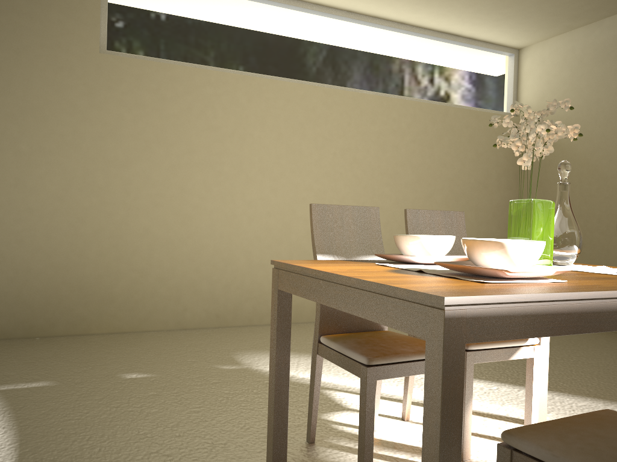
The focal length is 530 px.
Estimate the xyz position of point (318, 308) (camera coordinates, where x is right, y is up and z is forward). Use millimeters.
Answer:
(41, -322, 2206)

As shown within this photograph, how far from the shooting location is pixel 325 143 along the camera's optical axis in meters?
5.00

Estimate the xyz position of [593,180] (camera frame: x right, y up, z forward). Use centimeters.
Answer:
(278, 50, 521)

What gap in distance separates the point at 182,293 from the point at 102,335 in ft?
2.30

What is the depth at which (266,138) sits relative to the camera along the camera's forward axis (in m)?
4.75

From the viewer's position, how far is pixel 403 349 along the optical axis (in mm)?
1965

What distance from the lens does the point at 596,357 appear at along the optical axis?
397 cm

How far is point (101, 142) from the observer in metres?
4.18

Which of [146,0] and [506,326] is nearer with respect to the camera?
[506,326]

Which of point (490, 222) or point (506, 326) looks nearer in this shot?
point (506, 326)

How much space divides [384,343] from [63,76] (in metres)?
3.36

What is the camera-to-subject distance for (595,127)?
5.22 metres

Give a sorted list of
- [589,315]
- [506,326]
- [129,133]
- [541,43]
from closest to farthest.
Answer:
1. [506,326]
2. [589,315]
3. [129,133]
4. [541,43]

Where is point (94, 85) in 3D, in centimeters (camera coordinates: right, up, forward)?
(-166, 113, 414)

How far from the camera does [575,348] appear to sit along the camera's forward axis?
426cm

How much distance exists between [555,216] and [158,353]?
2697mm

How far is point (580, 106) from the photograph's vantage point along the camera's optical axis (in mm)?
5367

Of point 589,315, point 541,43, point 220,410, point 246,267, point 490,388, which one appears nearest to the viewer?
point 589,315

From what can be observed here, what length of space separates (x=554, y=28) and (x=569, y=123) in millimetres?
977

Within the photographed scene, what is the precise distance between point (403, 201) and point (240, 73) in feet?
6.62

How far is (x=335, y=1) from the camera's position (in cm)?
495

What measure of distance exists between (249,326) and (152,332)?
2.75ft

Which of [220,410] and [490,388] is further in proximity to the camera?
[490,388]
